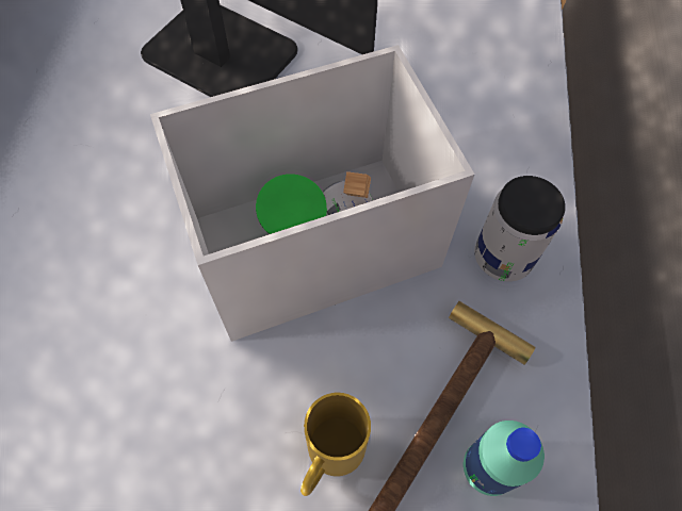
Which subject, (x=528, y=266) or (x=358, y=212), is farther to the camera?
(x=528, y=266)

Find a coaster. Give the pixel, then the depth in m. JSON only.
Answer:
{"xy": [289, 202], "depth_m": 0.801}

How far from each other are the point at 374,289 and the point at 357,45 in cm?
32.5

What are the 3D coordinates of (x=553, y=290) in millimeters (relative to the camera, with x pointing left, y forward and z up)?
(-287, 828, -47)

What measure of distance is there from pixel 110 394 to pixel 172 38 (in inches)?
23.39

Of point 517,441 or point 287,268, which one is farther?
point 287,268

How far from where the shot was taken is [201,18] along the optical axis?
0.918 m

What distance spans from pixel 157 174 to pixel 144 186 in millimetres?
28

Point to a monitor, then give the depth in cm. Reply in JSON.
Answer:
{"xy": [250, 40], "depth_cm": 102.0}

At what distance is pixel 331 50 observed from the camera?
102.6cm

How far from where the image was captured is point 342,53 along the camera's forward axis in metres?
1.023

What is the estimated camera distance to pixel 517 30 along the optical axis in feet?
3.455

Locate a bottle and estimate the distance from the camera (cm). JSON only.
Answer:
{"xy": [503, 458], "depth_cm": 60.7}

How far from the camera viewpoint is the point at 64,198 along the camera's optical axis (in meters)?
0.886

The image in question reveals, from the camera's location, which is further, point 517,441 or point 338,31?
point 338,31

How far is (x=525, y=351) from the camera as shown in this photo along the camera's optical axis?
0.760m

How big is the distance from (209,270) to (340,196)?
25.0 centimetres

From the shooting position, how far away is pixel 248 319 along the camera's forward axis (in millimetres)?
751

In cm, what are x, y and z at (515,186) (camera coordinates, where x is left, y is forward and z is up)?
(-20.9, 73.5, 8.2)

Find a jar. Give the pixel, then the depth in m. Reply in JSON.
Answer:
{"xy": [519, 228], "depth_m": 0.716}

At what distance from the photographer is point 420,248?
2.495ft
